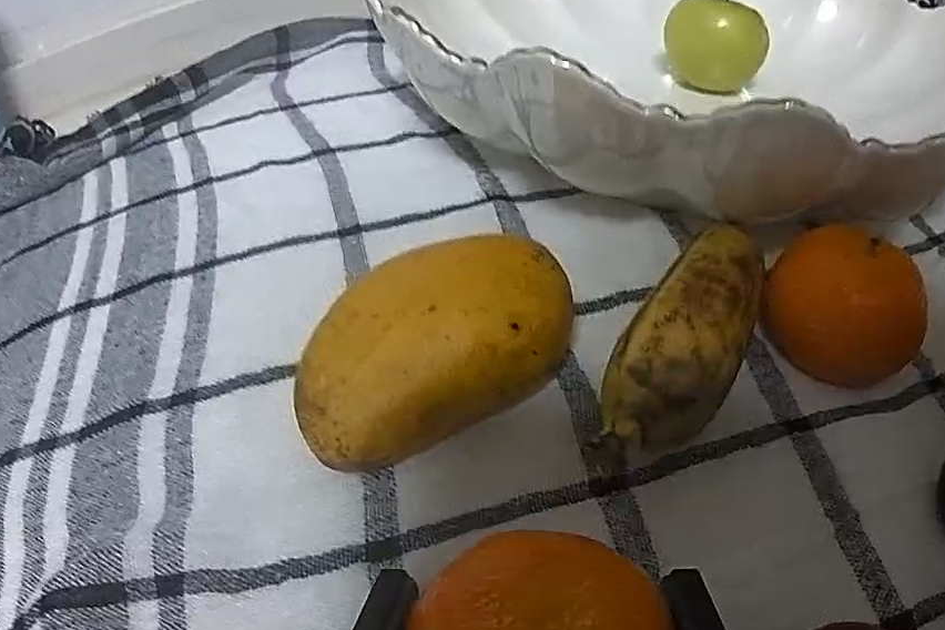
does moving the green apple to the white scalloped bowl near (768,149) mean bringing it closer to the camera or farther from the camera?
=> Closer
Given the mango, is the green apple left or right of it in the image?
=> Right
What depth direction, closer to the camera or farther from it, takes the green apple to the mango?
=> Closer
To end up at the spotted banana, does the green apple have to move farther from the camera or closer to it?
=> Closer
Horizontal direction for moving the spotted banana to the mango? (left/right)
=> Left
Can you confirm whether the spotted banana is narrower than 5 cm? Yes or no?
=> Yes
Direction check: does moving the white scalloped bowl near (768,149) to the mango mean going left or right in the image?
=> Left
